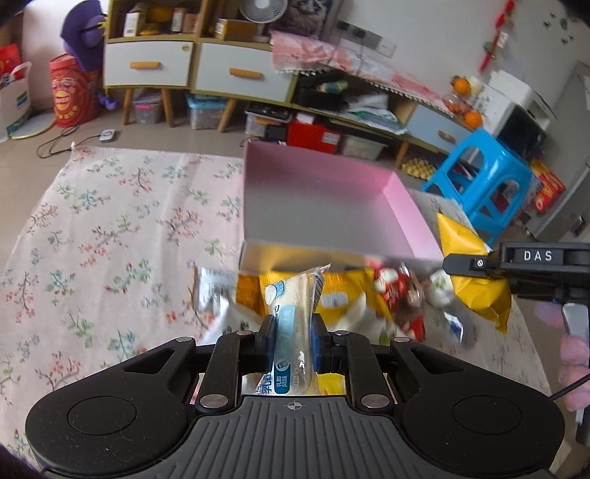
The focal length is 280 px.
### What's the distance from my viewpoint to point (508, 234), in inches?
Approximately 54.3 in.

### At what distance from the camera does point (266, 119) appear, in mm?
Approximately 1025 mm.

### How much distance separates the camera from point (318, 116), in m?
Approximately 1.050 m.

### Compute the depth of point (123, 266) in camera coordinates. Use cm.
Approximately 24.1 cm.

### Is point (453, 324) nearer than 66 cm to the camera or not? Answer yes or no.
Yes.

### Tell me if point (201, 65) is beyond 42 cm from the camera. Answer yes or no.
Yes.

